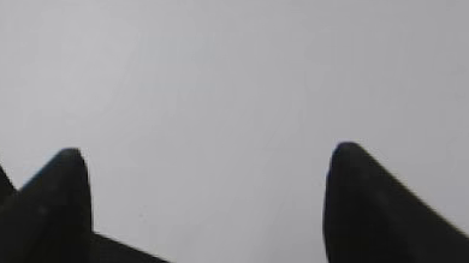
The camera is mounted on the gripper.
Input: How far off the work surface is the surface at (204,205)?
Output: Approx. 0.0 centimeters
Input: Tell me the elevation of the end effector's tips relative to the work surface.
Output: Approx. 19.9 centimeters
